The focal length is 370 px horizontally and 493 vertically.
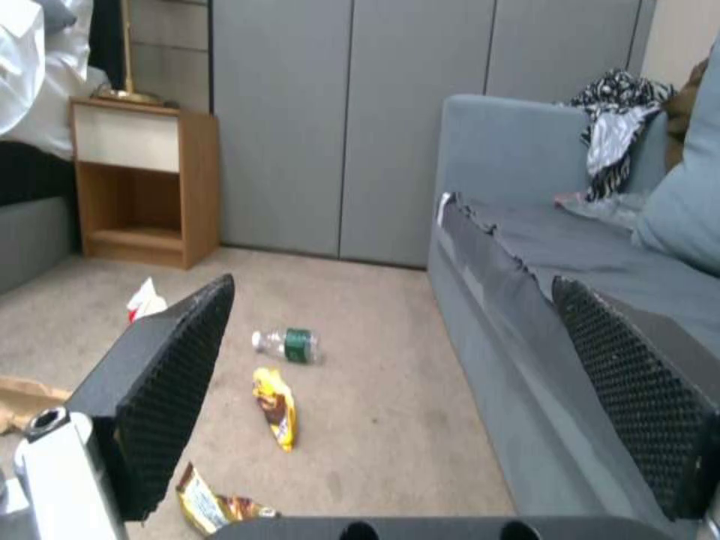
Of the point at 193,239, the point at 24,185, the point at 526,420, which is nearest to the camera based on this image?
the point at 526,420

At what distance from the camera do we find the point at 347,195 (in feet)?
5.412

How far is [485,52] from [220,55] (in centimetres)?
108.9

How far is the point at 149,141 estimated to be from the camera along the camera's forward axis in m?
1.275

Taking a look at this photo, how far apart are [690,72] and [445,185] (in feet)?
2.858

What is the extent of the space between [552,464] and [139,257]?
55.86 inches

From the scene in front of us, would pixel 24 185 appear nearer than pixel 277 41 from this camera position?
Yes

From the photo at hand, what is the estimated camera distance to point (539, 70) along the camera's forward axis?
1.470 metres

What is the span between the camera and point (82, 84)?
1225 millimetres

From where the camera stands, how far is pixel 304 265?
61.48 inches

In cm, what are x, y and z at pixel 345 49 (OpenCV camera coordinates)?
(-5.6, -68.0, 148.2)

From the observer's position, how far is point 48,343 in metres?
0.875

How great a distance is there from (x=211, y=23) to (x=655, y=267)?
159.1cm

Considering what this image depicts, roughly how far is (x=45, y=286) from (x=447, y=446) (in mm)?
1213

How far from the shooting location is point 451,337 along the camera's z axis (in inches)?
40.56

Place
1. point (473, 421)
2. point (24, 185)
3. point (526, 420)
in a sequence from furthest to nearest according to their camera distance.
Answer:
point (24, 185), point (473, 421), point (526, 420)

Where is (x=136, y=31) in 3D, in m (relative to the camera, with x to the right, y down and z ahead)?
(-0.908, -0.735, 1.475)

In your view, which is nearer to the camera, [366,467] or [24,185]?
[366,467]

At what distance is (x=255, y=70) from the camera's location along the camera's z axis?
1513 mm

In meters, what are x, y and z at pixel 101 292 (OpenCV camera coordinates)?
(-0.796, 0.051, 1.118)

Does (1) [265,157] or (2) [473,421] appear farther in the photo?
(1) [265,157]

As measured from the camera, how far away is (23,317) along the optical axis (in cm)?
94.9

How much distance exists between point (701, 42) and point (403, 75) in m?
1.018
